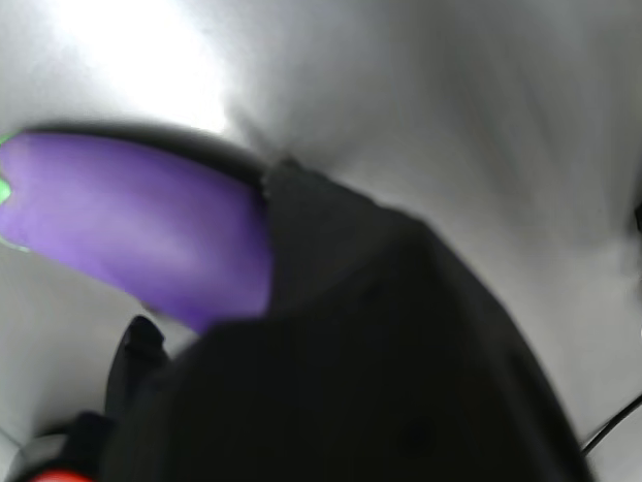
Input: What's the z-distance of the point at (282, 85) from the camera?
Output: 11.7 cm.
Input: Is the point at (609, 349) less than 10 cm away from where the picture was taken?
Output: No
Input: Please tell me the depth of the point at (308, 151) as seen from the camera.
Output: About 12.7 cm from the camera.
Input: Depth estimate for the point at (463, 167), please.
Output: Maybe 13.2 cm.
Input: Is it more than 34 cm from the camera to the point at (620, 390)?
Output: No
